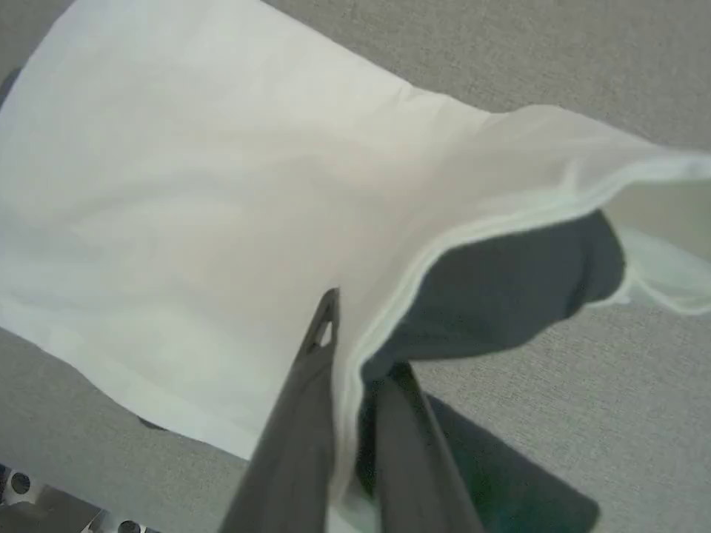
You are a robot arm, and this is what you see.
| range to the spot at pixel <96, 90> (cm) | 17 |
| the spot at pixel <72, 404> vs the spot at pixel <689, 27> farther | spot at pixel <689, 27> |
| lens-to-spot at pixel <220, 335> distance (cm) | 18 |
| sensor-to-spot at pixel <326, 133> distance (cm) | 19 |
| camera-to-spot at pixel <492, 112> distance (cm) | 20 |
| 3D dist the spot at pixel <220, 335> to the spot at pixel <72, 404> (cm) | 9 |
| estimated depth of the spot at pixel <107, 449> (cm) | 19 |
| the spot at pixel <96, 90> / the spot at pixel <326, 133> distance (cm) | 12 |
